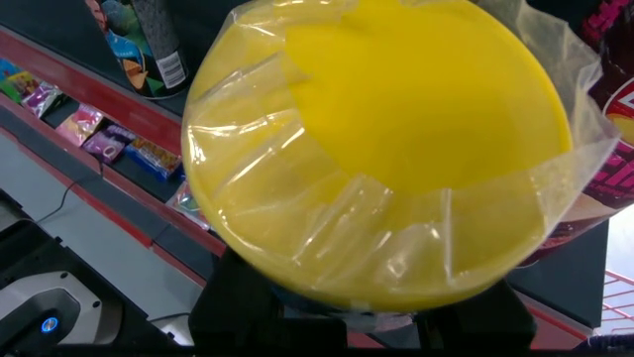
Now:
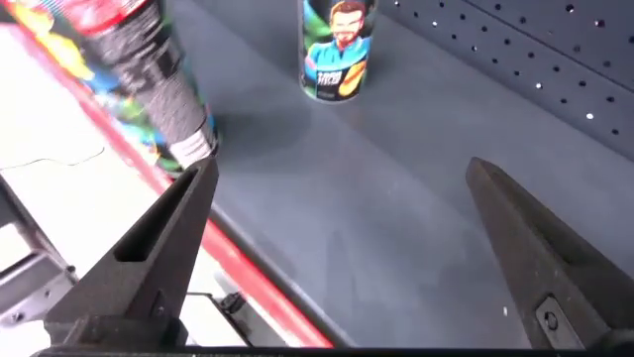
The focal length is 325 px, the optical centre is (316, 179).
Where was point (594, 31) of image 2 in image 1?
out of view
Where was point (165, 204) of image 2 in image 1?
on the gripper
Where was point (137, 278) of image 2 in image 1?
on the gripper
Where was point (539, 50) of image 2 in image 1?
out of view
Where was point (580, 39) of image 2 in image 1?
out of view
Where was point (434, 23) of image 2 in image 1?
out of view
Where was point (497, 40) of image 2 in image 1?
out of view
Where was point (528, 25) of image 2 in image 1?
out of view
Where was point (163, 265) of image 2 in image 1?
on the gripper
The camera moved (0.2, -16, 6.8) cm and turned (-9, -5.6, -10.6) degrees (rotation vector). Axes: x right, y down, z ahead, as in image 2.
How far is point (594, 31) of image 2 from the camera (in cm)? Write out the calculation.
Match in image 1: out of view, so can't triangulate
Depth ≈ 25.5 cm
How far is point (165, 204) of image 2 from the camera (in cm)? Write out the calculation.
Match in image 1: it moves with the camera, so can't triangulate
Depth ≈ 9.2 cm
